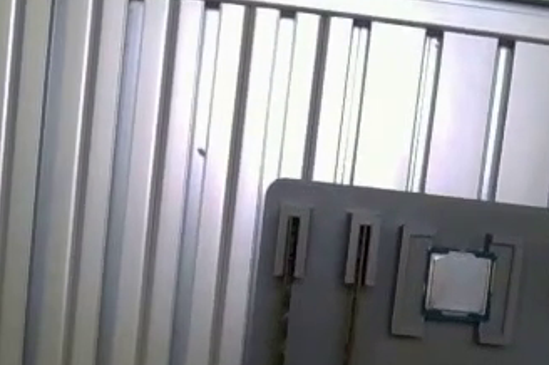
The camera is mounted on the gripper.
### Measured against the processor chip, does the ram sit left or right in the frame?
left

### Pretend the robot grabs the grey holder tray at x=317, y=218 and brings it to the processor chip. Does the gripper carry it left or right in the frame?
right

### Vertically in the frame, which direction is the processor chip from the ram: down or up?
up

### With respect to the ram, does the grey holder tray at x=317, y=218 appear down or up in the frame?
up

### Is the processor chip narrow enough to fit between fingers with a 2.9 in opening? Reply YES or NO.
YES.

